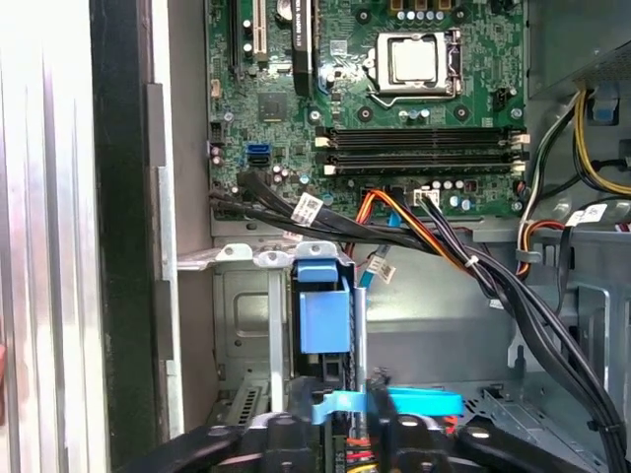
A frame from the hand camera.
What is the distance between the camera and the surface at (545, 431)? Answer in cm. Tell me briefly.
The estimated depth of the surface at (545, 431) from the camera is 26.9 cm.
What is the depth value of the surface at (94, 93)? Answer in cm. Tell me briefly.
The surface at (94, 93) sits 14.3 cm from the camera.
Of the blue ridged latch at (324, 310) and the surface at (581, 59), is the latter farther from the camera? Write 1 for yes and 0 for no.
1
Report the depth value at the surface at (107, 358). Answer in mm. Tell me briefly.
The distance between the lens and the surface at (107, 358) is 147 mm.
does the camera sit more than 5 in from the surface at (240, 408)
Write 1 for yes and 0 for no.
1
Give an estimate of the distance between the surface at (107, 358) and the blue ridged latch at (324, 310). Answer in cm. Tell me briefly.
The surface at (107, 358) and the blue ridged latch at (324, 310) are 8.7 cm apart.
